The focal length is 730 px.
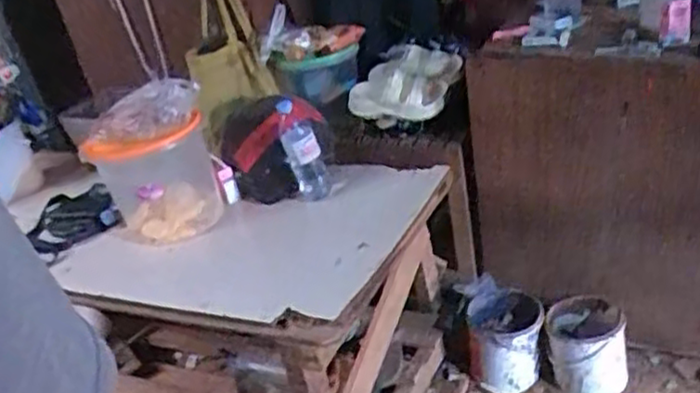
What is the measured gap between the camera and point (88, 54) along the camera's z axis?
2002 mm

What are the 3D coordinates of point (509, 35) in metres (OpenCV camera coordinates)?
(0.333, -0.336, 1.507)

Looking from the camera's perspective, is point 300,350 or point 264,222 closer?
point 300,350

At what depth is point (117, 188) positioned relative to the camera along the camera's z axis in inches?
62.82

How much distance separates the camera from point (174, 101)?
151.4 cm

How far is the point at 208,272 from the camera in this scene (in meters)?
1.52

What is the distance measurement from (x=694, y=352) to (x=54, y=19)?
1.83 meters

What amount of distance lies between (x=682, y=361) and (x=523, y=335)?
0.37 metres

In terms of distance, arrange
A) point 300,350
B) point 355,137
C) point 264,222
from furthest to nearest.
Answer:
point 355,137
point 264,222
point 300,350

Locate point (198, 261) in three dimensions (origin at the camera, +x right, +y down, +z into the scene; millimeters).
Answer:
(-314, 137, 1553)

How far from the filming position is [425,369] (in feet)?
5.74

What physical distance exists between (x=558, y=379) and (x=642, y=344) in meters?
0.23

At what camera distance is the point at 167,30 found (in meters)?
1.77

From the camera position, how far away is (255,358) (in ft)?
5.66

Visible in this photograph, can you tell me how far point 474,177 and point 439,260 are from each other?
0.848ft

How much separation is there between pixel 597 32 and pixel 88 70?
4.408 ft

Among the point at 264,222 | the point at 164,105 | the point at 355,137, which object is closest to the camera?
the point at 164,105

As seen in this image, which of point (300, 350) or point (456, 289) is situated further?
point (456, 289)

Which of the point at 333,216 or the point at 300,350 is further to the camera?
the point at 333,216

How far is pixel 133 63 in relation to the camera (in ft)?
6.17

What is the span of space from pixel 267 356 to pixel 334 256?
36.2 centimetres

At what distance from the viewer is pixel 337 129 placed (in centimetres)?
190.3

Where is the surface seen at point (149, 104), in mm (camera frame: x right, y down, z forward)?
(-405, -187, 1525)
